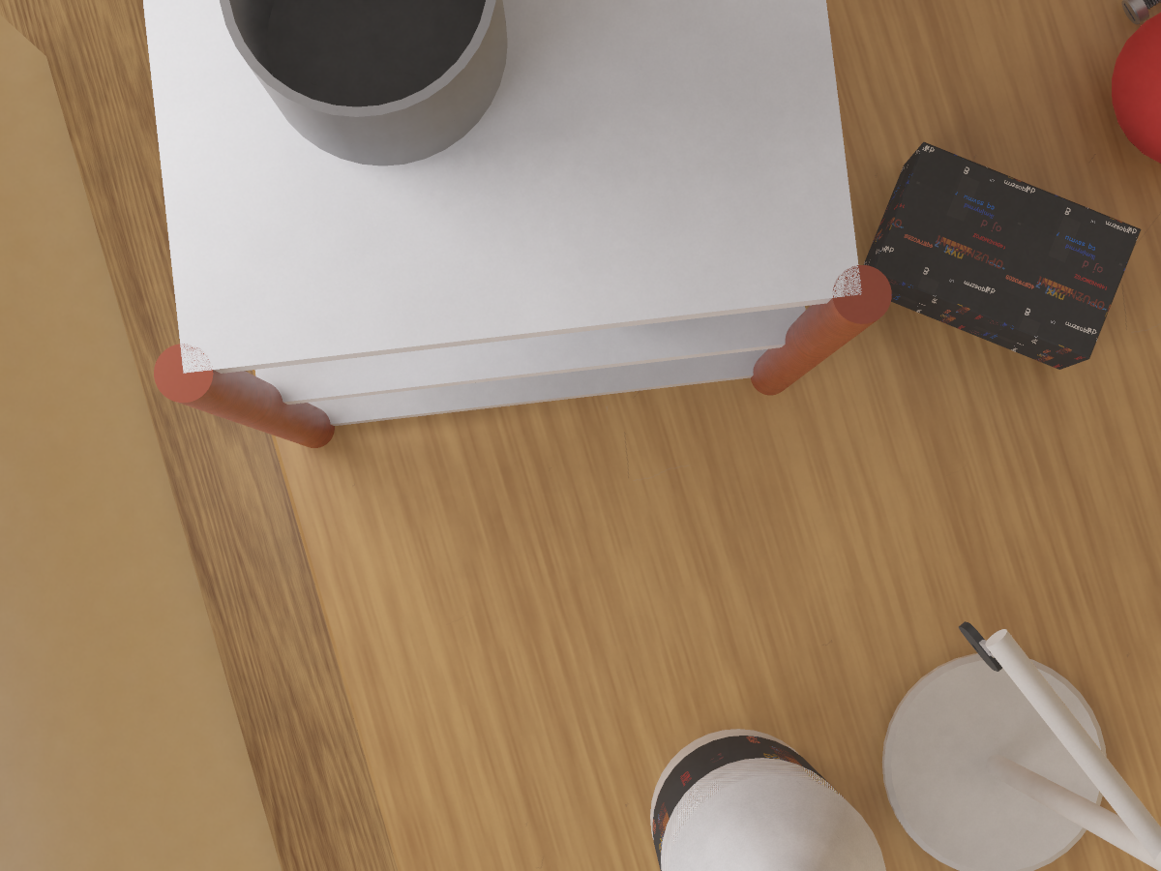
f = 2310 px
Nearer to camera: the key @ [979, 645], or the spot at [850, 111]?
the key @ [979, 645]
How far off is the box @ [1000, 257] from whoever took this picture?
1096 mm
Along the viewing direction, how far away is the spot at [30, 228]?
1763 mm
